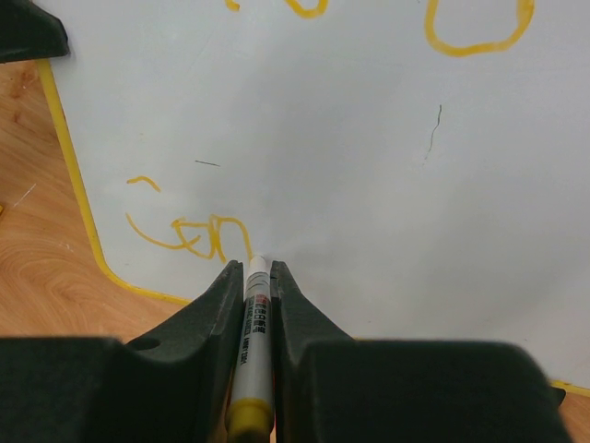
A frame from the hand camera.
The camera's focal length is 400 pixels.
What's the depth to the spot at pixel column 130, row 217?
~7.8 inches.

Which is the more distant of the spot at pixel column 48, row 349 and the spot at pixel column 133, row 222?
The spot at pixel column 133, row 222.

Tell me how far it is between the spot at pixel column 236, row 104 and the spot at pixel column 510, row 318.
~6.5 inches.

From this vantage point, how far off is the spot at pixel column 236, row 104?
~5.9 inches.

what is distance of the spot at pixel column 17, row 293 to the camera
~10.3 inches.

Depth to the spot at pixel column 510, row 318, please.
~7.9 inches.

